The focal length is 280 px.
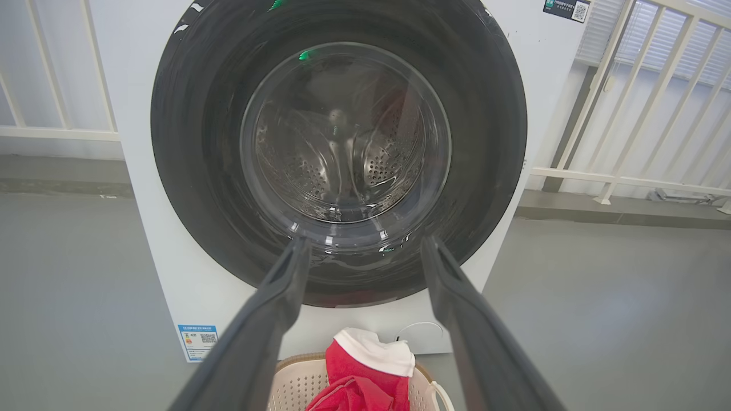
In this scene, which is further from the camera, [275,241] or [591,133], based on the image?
[591,133]

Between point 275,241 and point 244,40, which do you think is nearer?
point 244,40

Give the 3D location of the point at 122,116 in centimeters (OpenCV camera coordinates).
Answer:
(-28.6, -9.3, 31.7)

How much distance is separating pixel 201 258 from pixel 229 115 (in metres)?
0.225

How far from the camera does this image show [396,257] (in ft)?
1.360

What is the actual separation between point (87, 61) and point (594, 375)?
5.107 ft

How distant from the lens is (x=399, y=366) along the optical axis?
42.6 centimetres

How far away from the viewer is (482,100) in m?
0.327

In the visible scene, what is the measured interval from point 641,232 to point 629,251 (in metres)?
0.255

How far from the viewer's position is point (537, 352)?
62.0 centimetres

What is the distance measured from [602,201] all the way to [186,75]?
61.88 inches

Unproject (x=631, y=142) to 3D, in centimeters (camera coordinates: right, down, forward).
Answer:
(107.6, -20.9, 107.9)

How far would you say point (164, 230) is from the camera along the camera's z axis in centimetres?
38.7

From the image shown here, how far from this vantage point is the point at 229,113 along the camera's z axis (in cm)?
32.5

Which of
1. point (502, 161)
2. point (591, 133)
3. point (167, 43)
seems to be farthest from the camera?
point (591, 133)

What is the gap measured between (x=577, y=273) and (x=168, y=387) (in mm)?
1154

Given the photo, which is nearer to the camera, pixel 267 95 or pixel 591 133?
pixel 267 95

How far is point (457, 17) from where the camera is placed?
0.282 meters

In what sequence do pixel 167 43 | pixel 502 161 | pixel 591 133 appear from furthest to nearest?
1. pixel 591 133
2. pixel 502 161
3. pixel 167 43

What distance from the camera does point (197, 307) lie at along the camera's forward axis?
454mm

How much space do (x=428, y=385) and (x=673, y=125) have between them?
1.456 m

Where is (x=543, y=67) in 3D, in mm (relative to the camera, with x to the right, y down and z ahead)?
(233, -166, 356)

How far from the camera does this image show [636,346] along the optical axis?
651 millimetres
